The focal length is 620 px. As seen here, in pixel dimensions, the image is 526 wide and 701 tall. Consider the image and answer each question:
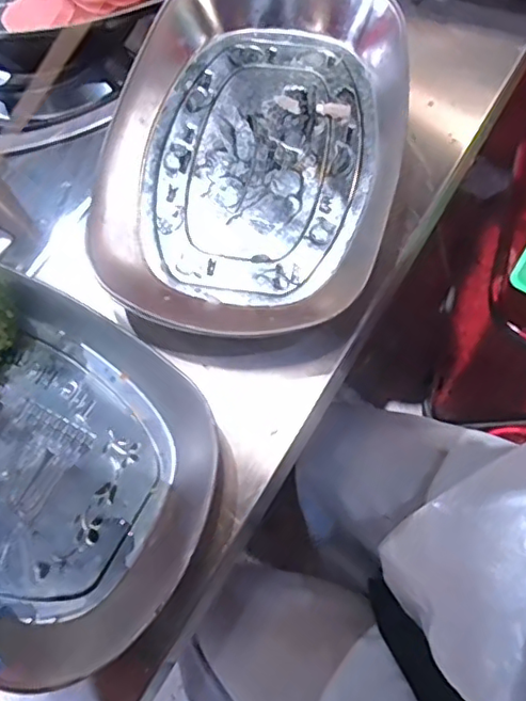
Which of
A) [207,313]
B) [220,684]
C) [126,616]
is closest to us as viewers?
[126,616]

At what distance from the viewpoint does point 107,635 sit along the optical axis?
26.6 centimetres

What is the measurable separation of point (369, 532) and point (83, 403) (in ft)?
1.060

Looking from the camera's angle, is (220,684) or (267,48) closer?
(267,48)

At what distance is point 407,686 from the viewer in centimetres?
47.7

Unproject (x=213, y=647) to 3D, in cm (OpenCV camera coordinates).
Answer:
(-4.3, 25.9, 55.5)

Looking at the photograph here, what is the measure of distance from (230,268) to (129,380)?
3.18 inches

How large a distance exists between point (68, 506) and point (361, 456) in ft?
1.055

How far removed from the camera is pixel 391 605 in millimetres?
548

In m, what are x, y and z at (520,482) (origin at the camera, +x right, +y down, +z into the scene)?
(0.207, 0.106, 0.497)

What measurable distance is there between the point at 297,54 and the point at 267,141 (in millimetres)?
68

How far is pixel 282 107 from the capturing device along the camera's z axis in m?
0.372

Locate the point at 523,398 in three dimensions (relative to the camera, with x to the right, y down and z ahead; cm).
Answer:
(45.7, 8.4, 107.8)

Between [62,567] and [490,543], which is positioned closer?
[62,567]

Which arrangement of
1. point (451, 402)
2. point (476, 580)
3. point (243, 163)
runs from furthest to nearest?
point (451, 402) → point (476, 580) → point (243, 163)

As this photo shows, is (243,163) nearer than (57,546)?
No

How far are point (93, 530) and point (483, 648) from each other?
0.304 m

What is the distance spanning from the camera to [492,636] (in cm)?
44.7

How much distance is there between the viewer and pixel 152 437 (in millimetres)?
313

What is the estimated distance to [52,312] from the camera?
0.332 m

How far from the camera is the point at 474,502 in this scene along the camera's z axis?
1.628ft

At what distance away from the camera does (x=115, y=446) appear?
313 millimetres

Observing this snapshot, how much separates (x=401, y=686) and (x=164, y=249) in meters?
0.375
